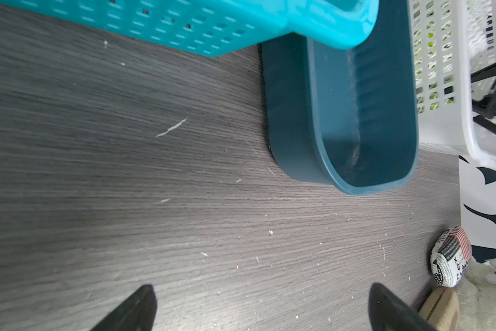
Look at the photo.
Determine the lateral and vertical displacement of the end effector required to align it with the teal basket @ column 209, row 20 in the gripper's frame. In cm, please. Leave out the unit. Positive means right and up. (-2, 10)
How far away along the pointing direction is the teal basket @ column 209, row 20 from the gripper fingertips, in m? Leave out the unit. 0.06
